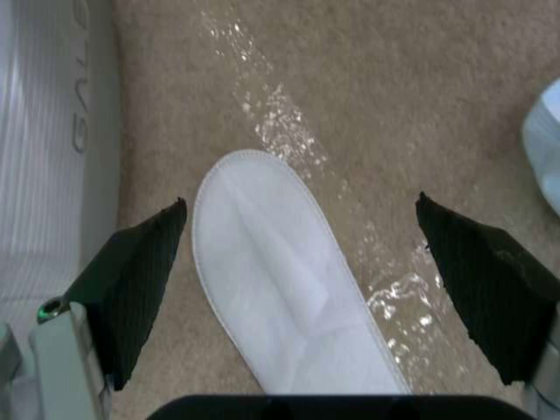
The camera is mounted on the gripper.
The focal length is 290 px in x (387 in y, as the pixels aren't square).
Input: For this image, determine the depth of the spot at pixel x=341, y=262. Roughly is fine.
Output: 234 mm
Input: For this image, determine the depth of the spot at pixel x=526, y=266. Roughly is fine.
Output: 78 mm
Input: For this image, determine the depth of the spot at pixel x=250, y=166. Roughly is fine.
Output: 252 mm
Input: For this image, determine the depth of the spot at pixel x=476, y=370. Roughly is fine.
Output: 210 mm
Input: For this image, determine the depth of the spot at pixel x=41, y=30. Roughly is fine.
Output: 182 mm
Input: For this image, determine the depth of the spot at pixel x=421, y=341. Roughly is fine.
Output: 219 mm
